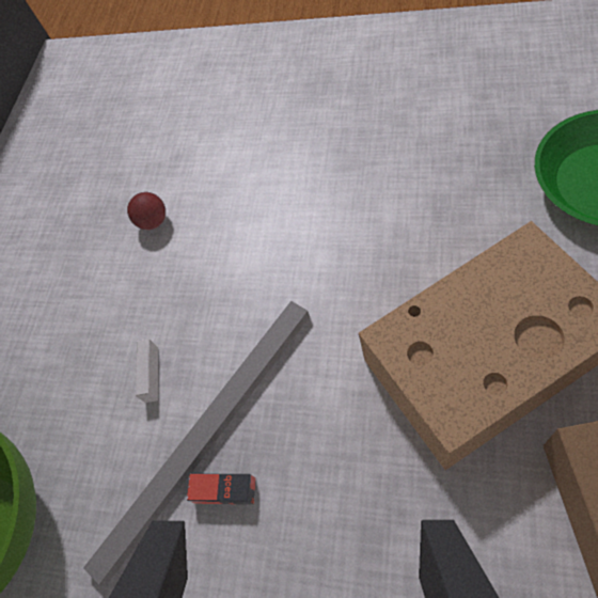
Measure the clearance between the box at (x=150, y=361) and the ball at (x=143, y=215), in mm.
130 millimetres
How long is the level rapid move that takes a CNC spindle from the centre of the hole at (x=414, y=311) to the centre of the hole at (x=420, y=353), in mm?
35 millimetres
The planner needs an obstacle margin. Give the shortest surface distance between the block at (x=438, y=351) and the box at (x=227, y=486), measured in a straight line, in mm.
131 millimetres
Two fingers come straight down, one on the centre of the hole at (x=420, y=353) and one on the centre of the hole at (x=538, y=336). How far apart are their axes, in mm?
86 millimetres
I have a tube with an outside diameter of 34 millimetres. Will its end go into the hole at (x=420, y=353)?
No
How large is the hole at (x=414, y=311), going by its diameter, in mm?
10 millimetres
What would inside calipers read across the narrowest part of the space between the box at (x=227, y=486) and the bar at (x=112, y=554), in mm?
7 millimetres
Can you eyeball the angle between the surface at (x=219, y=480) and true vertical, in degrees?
88°
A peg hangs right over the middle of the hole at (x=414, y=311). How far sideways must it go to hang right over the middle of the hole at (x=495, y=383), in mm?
80 millimetres
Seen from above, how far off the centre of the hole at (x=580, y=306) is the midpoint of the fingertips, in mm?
240 millimetres
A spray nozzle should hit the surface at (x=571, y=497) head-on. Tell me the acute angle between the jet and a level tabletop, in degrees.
0°
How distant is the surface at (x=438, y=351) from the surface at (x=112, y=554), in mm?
300 millimetres
